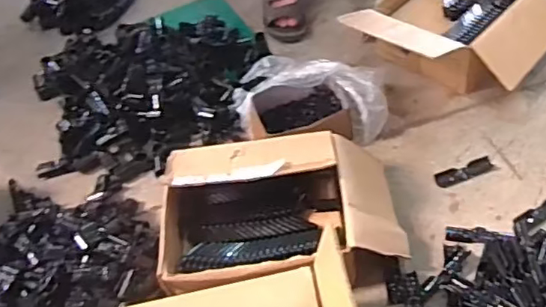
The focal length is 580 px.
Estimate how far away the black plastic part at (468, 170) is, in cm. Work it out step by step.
Endpoints: (435, 183), (492, 162)
Real size ~ 12.8 cm
Size in pixels = sqrt((492 - 435)**2 + (183 - 162)**2) = 61 px
Depth = focal length * real size / size in pixels = 580 * 12.8 / 61 = 121.7 cm
